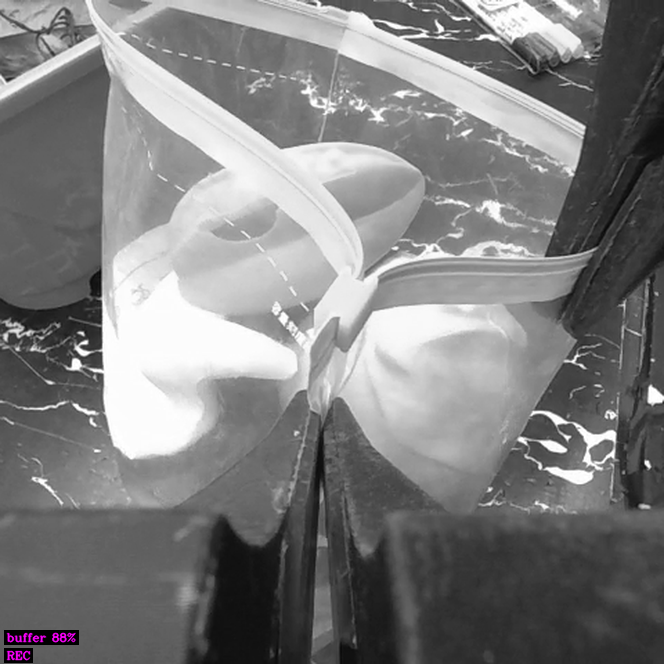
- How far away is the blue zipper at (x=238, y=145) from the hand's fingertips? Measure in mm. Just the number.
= 68
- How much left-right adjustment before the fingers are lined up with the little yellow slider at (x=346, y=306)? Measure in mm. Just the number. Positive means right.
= 5
